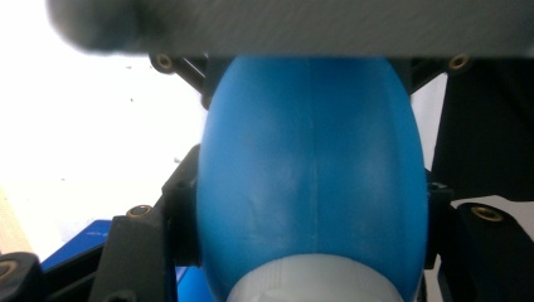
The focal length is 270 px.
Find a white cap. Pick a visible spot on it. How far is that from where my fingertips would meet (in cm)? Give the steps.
Where the fingertips would meet: pixel (290, 169), depth ≈ 11.4 cm
White cap: pixel (314, 277), depth ≈ 5.4 cm
Forward = object depth − fingertip depth = 5.4 − 11.4 = -6.0 cm
Right of the fingertips ≈ 0.0 cm
Down from the fingertips ≈ 1.7 cm
Total distance = √(forward² + right² + down²) = √((-6.0)² + 0.0² + 1.7²) = 6.2 cm
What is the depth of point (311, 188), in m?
0.061
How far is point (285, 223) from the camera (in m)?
0.061
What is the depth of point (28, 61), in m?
0.277
